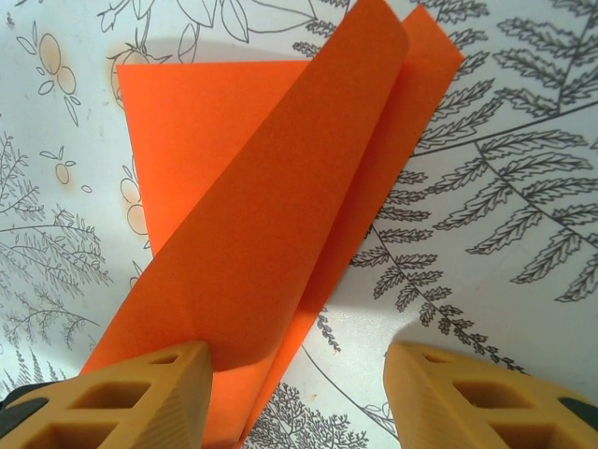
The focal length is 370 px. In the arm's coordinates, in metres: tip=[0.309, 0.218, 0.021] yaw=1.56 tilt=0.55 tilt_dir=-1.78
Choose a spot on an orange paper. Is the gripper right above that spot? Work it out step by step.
Orange paper: pixel (268, 163)
Where the gripper would land: (320, 337)
Error right in the picture ≈ -0.006 m
Error up in the picture ≈ 0.050 m
Picture right, in the arm's axes = (cos(yaw), sin(yaw)) = (cos(1.56), sin(1.56)) = (0.011, 1.000)
Picture up, in the arm's axes = (-sin(yaw), cos(yaw)) = (-1.000, 0.011)
Move = error right · picture right + error up · picture up = -0.006 · (0.011, 1.000) + 0.050 · (-1.000, 0.011) = (-0.050, -0.005) m
Goal = tip + move = (0.309, 0.218) + (-0.050, -0.005) = (0.259, 0.213) m
Length of the move = √((-0.050)² + (-0.005)²) = 0.050 m
Lined up (within 0.02 m)? 0.050 ≥ 0.02, so no
